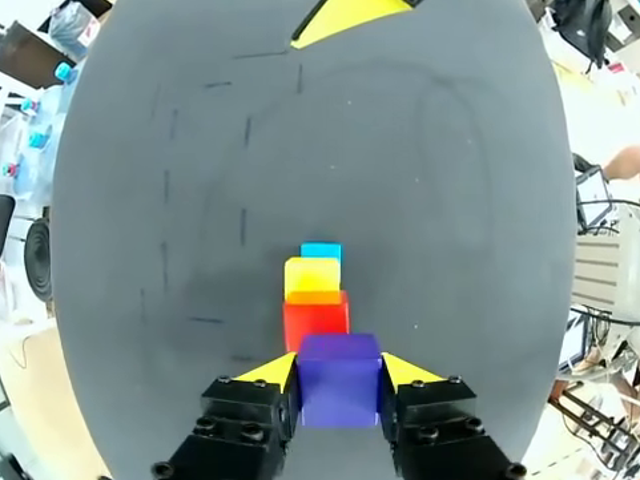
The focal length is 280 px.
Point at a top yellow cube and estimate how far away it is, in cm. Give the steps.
Position in the image: (305, 274)
Edges: (285, 277), (339, 277)
Span in pixels = 339 − 285 = 54 px
Physical span ≈ 3.0 cm
Distance = focal length × physical span / span in pixels = 280 × 3.0 / 54 = 15.6 cm
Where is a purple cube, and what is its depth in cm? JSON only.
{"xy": [341, 363], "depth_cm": 9.6}
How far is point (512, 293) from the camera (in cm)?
25.5
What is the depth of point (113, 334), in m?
0.23
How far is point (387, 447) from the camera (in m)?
0.26
